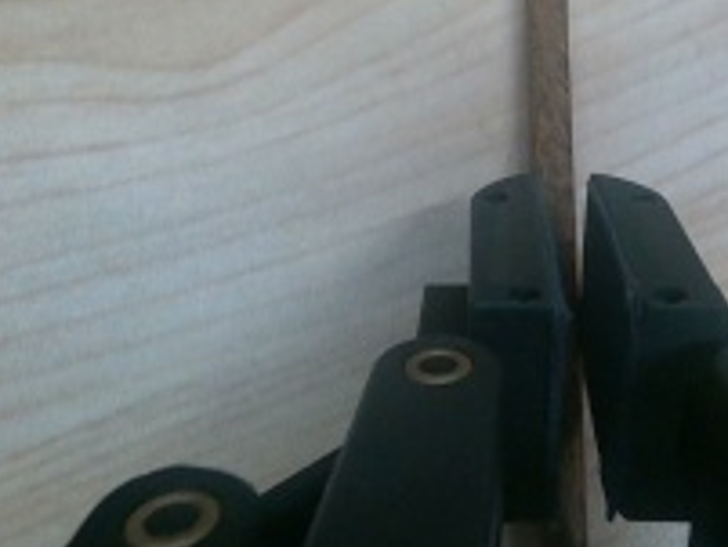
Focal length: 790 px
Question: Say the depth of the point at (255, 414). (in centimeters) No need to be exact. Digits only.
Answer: 11

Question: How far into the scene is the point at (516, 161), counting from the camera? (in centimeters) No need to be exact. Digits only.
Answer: 11

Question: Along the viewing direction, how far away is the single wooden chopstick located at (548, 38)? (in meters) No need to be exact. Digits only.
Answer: 0.12

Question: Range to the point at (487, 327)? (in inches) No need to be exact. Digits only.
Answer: 3

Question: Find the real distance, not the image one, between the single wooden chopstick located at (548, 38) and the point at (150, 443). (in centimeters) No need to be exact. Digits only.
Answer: 8

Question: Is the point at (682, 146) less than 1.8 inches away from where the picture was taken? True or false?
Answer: False.

